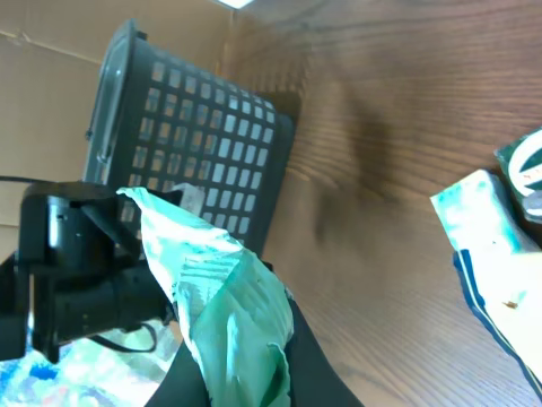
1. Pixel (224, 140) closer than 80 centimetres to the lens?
yes
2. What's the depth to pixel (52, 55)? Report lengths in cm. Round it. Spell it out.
seventy centimetres
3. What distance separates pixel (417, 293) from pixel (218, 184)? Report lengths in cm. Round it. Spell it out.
twenty-nine centimetres
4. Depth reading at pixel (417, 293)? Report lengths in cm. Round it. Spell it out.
thirty-seven centimetres
